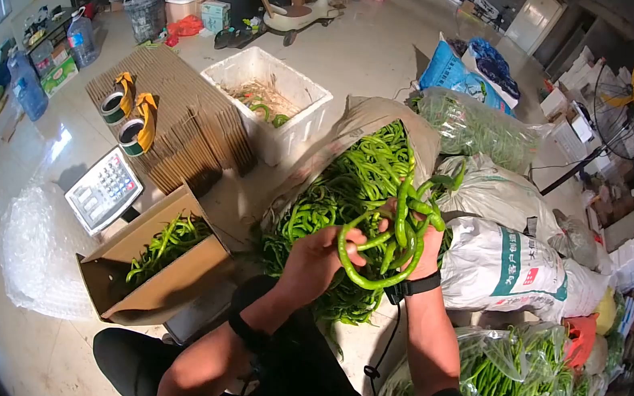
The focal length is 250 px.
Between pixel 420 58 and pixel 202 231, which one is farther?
pixel 420 58

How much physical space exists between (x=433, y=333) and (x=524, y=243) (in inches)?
28.67

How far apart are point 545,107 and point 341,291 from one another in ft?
11.413

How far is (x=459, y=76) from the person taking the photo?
1280mm

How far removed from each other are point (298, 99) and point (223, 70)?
15.51 inches

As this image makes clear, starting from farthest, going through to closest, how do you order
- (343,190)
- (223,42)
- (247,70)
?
(223,42) → (247,70) → (343,190)

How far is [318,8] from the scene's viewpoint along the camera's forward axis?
141.8 cm

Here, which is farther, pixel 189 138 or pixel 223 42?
pixel 223 42

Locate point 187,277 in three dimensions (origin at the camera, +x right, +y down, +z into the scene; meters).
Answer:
(-0.288, 0.181, 0.478)

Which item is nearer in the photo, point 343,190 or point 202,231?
point 202,231

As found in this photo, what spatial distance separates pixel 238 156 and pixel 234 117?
0.633ft

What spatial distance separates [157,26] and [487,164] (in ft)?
7.607

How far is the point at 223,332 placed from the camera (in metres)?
0.286

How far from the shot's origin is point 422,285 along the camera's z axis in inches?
14.14

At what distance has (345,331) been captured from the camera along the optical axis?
797mm

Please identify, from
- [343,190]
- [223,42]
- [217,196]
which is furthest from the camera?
[223,42]

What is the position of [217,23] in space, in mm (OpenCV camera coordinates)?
(-714, -1207, 1314)

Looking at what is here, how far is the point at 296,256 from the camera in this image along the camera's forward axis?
31.9 centimetres

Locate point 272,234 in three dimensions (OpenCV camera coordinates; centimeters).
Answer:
(-15.2, 12.8, 83.9)

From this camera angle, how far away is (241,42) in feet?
4.376

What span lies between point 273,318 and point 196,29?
1877mm

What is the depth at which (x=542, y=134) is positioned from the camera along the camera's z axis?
963 millimetres

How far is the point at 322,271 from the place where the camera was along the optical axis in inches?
12.21
